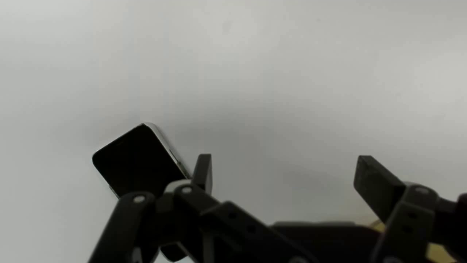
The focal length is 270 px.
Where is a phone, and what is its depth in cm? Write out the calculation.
Position in the image: (136, 163)
Edges: (109, 185), (169, 147)
Apparent span = sqrt((169 - 109)^2 + (185 - 147)^2) = 71 px
True span ≈ 7.6 cm
Depth = focal length * true span / apparent span = 270 * 7.6 / 71 = 28.9 cm
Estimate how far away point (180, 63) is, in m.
0.262
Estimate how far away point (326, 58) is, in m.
0.265
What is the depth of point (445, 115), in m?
0.281
